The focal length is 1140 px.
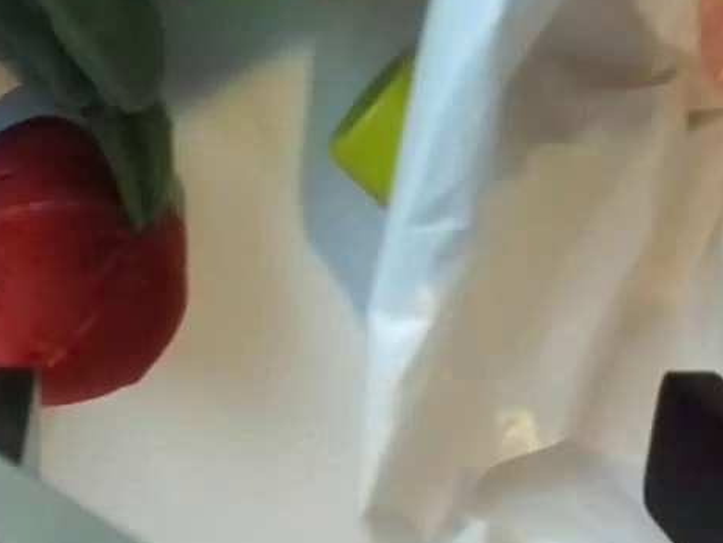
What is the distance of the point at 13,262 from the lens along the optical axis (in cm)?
29.5

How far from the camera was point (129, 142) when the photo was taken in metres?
0.298

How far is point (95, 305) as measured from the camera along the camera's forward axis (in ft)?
0.998

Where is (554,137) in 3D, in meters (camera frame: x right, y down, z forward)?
(0.045, -0.033, 0.293)

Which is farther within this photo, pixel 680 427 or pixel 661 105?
pixel 661 105

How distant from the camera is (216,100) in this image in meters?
0.344

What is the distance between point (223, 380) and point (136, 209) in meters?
0.111

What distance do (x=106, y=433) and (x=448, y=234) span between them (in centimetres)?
23.7

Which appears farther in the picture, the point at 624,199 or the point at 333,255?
the point at 333,255

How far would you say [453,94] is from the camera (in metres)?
0.209

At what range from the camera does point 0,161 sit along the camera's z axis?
0.989 feet

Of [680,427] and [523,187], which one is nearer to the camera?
[680,427]

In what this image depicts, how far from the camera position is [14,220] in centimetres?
29.5

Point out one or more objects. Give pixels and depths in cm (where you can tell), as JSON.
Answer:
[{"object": "turnip plush toy", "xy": [66, 265], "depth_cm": 29.8}, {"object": "worktop", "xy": [252, 462], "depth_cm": 42.5}, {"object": "plastic bag", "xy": [502, 151]}]

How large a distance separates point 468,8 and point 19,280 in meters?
0.150

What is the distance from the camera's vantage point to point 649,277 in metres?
0.323

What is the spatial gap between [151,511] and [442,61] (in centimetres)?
28.4

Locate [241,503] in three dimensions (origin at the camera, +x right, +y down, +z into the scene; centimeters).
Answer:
(-4.6, 8.9, 43.7)
